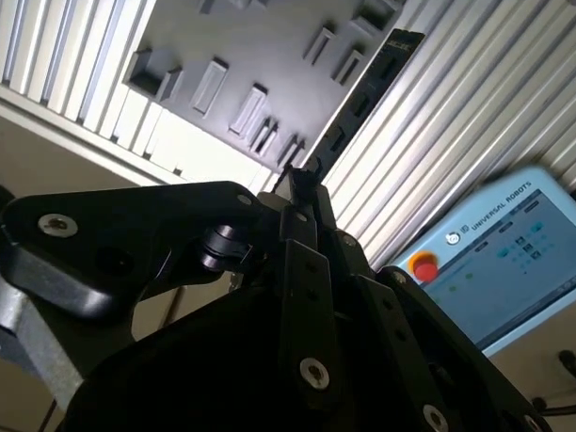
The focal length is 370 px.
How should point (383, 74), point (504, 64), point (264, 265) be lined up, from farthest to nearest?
point (504, 64) → point (383, 74) → point (264, 265)

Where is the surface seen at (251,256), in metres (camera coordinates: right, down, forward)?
(-0.011, 0.012, 0.110)

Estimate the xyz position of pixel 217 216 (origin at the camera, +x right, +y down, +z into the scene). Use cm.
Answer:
(-1.9, 0.0, 9.9)

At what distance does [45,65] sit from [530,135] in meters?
0.538

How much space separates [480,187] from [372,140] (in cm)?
13.7

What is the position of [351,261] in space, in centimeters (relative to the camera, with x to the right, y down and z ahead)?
(1.9, 1.4, 11.2)

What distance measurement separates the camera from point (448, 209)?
1.523ft

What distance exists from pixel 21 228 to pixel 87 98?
0.402 meters

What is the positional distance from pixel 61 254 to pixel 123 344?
0.78 inches

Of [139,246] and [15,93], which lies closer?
[139,246]

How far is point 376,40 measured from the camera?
1.208ft

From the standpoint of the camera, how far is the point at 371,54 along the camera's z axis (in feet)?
1.226

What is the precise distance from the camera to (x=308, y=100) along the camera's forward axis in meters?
0.397

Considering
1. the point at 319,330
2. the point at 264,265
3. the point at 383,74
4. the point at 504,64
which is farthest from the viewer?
the point at 504,64

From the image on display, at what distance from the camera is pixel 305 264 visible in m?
0.092

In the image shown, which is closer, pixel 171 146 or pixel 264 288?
pixel 264 288

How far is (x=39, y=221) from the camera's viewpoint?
71mm

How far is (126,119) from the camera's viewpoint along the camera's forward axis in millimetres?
418

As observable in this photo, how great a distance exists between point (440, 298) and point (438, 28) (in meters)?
0.330

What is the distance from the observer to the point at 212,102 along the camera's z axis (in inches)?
15.62

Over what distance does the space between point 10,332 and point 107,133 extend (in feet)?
1.293

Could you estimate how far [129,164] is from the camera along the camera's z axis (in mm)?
446
